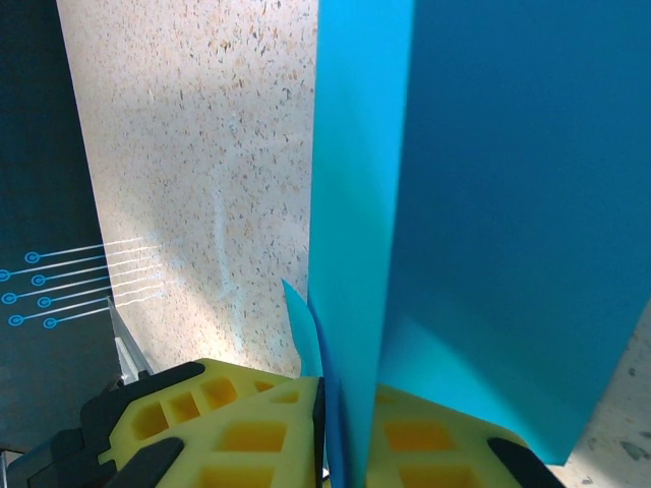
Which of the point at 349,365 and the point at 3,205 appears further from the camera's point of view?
the point at 3,205

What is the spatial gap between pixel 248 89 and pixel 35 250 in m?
0.580

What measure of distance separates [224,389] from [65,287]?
0.605 metres

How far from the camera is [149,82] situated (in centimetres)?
26.0

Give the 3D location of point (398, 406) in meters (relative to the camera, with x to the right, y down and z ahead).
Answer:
(0.013, 0.029, 0.073)

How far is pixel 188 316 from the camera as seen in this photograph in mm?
297

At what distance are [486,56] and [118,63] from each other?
0.330 metres

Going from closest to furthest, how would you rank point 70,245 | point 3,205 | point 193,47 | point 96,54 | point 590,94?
point 590,94, point 193,47, point 96,54, point 3,205, point 70,245

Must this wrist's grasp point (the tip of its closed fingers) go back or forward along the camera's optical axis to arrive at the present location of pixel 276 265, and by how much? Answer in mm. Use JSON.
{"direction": "forward", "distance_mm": 78}

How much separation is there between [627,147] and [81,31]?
0.486 meters

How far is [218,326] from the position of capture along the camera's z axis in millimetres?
249

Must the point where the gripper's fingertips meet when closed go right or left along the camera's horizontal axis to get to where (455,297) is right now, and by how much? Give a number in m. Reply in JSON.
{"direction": "right", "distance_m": 0.025}

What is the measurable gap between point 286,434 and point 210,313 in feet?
0.671

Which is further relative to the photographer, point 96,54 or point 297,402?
point 96,54

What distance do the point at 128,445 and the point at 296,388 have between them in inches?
2.86

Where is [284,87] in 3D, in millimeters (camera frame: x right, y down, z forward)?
(-15, -57, 140)

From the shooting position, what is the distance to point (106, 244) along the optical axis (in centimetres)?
55.6

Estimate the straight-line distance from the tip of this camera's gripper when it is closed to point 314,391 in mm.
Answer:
16

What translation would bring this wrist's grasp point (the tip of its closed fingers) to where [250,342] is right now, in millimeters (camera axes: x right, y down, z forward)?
(-42, 15, 119)

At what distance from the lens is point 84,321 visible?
650mm

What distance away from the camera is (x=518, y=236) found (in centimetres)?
7.4

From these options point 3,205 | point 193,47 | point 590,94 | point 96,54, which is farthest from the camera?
point 3,205

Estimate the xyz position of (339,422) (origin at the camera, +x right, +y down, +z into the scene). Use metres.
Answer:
(0.002, 0.032, 0.073)

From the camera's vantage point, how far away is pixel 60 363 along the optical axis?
0.648 meters

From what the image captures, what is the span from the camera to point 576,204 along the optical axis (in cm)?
6.8

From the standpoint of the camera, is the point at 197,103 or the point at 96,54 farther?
the point at 96,54

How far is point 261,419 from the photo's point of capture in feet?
0.227
